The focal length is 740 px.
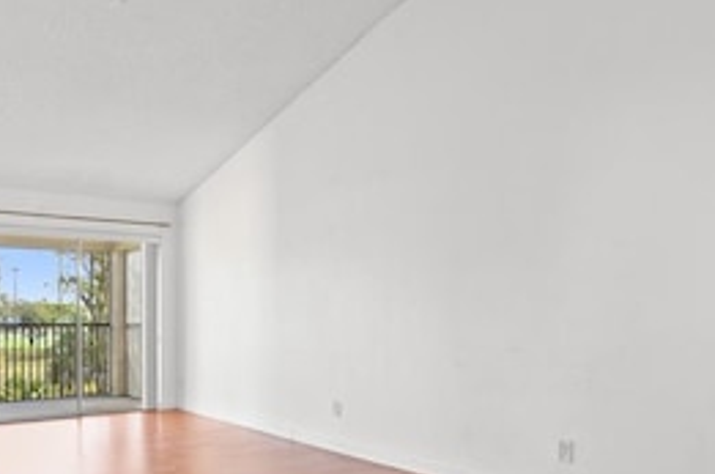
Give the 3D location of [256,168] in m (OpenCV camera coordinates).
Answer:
(-0.95, -0.59, 6.83)

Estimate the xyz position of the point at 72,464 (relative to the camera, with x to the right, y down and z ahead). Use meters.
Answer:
(-2.05, 1.64, 5.05)

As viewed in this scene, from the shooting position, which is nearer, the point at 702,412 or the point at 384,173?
the point at 702,412

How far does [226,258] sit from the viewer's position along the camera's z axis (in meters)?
7.19

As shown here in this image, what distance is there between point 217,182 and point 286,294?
1.65 meters

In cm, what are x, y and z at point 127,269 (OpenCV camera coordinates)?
(-262, 41, 824)

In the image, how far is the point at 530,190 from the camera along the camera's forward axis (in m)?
4.47

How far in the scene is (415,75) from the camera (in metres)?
5.30

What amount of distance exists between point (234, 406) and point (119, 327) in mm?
2119

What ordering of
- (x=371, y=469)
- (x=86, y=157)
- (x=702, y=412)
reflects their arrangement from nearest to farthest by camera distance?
1. (x=702, y=412)
2. (x=371, y=469)
3. (x=86, y=157)

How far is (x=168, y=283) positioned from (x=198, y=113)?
2376mm

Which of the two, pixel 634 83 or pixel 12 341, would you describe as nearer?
pixel 634 83

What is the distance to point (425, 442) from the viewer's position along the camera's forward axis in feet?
16.2

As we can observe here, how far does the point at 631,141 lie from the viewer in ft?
13.2

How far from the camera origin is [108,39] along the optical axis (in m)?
5.02

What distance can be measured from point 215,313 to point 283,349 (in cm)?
128

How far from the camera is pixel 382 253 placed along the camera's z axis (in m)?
5.41

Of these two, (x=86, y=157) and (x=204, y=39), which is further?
(x=86, y=157)

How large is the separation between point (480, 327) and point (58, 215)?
4583 mm

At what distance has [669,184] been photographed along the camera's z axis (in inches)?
151

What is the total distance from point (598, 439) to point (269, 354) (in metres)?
3.29

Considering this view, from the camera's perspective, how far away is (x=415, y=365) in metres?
5.09

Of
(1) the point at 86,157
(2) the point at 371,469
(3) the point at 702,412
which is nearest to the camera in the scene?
(3) the point at 702,412
